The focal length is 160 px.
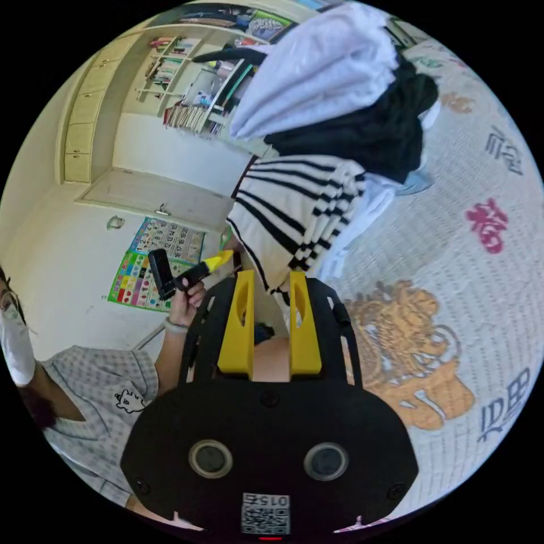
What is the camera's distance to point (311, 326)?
7.5 centimetres

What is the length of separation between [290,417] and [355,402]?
2.4 centimetres

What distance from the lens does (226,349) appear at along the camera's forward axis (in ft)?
0.213

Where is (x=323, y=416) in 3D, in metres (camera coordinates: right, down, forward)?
(0.016, 0.045, 0.038)

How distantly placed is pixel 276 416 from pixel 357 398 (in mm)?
29

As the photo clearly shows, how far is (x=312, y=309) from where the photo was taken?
0.274 feet

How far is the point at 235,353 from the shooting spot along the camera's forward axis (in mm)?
64

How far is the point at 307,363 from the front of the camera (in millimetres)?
60

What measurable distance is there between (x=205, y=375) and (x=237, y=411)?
0.022 m

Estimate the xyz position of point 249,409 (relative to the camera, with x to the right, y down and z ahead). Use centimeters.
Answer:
(-0.8, 4.3, 4.1)

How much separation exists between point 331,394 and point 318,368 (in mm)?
14

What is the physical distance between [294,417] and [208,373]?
0.125 ft

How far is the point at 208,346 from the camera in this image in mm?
66

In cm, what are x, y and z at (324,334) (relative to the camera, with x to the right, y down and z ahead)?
(2.5, 2.7, 7.1)

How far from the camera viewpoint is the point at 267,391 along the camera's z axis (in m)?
0.046

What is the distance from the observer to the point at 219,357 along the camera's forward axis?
0.062 meters

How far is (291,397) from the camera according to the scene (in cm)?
4.4
